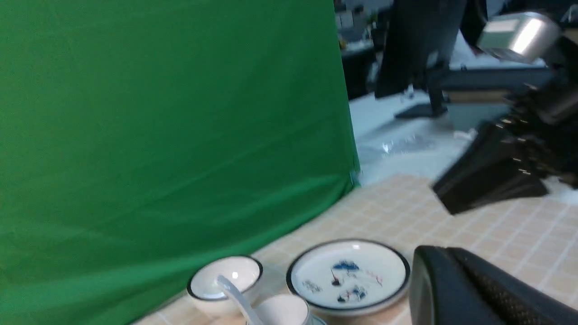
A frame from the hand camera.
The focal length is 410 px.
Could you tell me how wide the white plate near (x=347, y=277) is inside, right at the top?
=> 18 cm.
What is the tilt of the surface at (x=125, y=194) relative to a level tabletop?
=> 87 degrees.
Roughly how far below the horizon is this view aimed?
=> 18 degrees.
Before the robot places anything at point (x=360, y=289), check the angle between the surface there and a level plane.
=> 1 degree.
